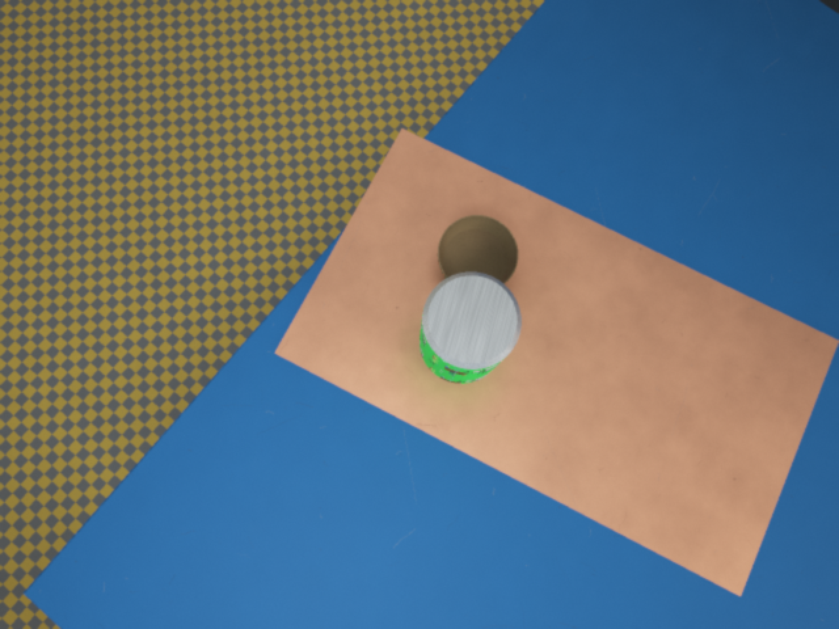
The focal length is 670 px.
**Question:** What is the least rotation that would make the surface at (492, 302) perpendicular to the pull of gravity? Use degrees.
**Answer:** ~0°.

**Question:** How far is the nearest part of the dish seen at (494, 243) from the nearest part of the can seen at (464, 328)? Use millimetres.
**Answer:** ~5 mm.

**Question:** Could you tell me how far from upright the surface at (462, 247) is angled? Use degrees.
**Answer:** ~90°.

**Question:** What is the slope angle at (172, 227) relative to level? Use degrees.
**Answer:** ~0°.

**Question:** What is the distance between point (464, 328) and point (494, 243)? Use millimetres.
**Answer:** ~150 mm.

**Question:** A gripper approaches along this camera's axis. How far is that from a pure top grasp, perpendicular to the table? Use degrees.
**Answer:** ~12°.

